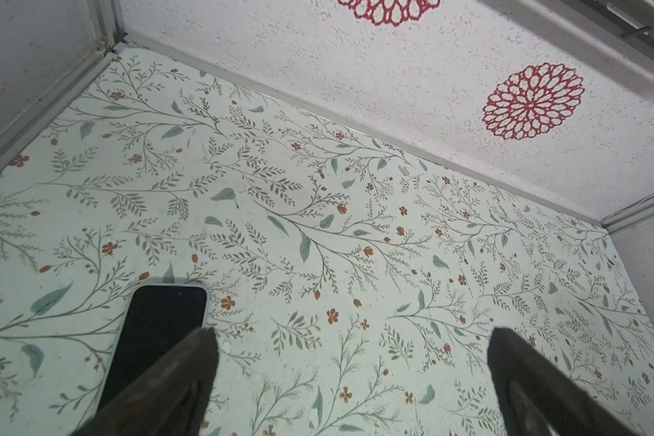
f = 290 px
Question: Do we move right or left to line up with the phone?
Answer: Left, as far as I can tell.

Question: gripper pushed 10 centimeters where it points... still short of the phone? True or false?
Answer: True

